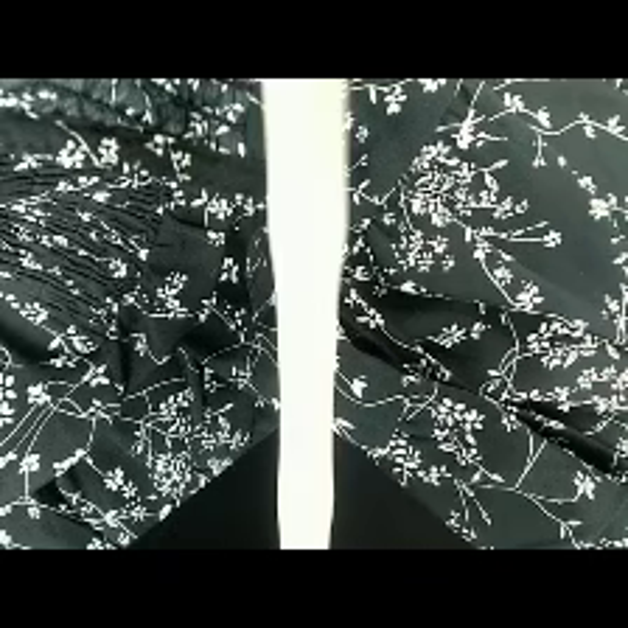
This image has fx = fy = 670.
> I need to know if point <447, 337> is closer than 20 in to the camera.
yes
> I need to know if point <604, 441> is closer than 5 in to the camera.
no
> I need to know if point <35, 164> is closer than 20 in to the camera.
yes
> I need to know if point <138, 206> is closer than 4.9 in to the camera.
no
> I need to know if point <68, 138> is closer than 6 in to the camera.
no
